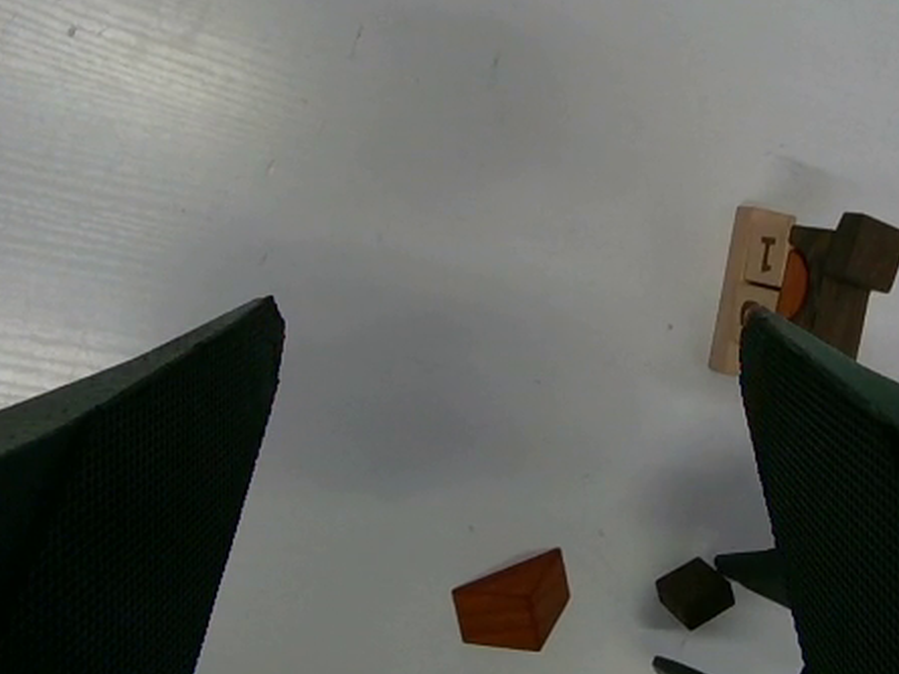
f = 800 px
how much distance between gripper fingers and the dark brown block near column 511, row 610
A) 40.4 centimeters
B) 27.6 centimeters
C) 18.9 centimeters
=> B) 27.6 centimeters
